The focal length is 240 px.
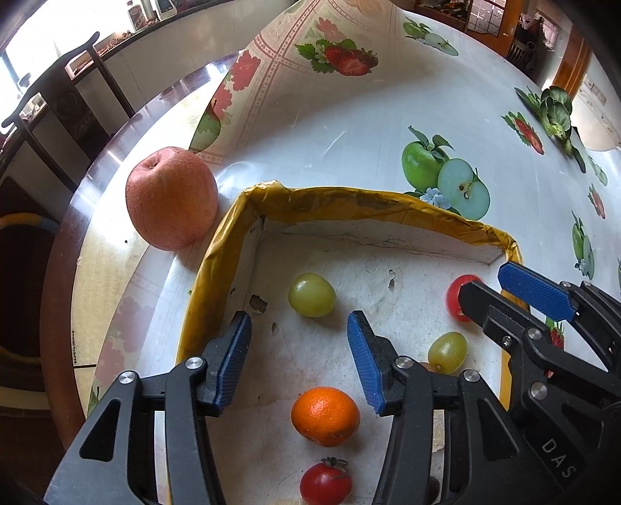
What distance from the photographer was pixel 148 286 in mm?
158

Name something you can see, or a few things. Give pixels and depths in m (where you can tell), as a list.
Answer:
- yellow-rimmed tray [349, 198]: 0.126 m
- tabletop [349, 128]: 0.187 m
- green grape [311, 294]: 0.126 m
- apple [171, 198]: 0.129 m
- small tomato [325, 486]

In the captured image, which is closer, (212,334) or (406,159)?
(212,334)

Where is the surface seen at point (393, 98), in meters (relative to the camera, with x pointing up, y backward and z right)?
(0.156, -0.187, 0.094)

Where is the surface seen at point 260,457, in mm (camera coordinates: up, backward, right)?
(-124, -107, -24)

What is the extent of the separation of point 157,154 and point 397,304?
18.9cm

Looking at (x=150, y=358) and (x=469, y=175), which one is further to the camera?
(x=469, y=175)

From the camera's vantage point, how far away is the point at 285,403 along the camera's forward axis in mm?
122

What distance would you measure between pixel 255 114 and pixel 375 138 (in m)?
0.11

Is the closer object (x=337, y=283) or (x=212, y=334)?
(x=212, y=334)

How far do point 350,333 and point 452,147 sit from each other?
0.625ft

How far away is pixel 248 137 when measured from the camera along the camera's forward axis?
194mm

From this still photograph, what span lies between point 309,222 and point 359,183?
6.3cm

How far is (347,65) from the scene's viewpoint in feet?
0.64

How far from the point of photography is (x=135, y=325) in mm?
144

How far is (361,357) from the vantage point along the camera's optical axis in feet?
0.31

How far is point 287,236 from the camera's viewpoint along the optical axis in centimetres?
15.7

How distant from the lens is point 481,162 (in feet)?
0.55
